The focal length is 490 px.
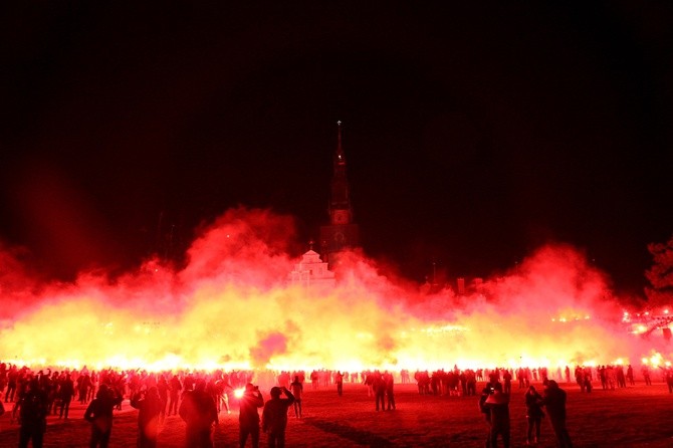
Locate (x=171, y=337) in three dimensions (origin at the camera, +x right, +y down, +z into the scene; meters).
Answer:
(-11.98, 8.19, 35.69)

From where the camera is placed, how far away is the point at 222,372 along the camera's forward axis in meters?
25.6

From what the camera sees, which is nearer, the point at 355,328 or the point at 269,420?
the point at 269,420

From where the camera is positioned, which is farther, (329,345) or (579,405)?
(329,345)

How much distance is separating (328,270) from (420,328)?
74.8ft

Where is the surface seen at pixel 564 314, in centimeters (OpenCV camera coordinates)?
(2018, 806, 4366)

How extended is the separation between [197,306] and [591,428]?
91.2ft

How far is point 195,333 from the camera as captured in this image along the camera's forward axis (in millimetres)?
33000

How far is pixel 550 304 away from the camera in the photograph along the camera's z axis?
4412 cm

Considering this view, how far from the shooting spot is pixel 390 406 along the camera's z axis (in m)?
18.1

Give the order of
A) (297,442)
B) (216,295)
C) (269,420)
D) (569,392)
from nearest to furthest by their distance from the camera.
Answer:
(269,420), (297,442), (569,392), (216,295)

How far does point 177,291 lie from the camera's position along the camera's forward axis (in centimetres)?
4966

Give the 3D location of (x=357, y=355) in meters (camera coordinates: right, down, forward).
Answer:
(1.52, 9.65, 36.25)

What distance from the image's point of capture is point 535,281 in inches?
1859

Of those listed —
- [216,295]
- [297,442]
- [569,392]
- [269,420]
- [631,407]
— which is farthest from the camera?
[216,295]

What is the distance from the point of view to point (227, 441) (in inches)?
452

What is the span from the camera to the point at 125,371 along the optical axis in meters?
30.0

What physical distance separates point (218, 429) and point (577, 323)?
37.2m

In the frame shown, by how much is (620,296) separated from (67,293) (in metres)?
60.0

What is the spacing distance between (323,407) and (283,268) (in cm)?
3834

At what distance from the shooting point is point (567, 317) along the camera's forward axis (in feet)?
142

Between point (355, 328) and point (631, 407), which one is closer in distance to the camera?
point (631, 407)

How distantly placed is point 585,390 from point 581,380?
0.92 meters
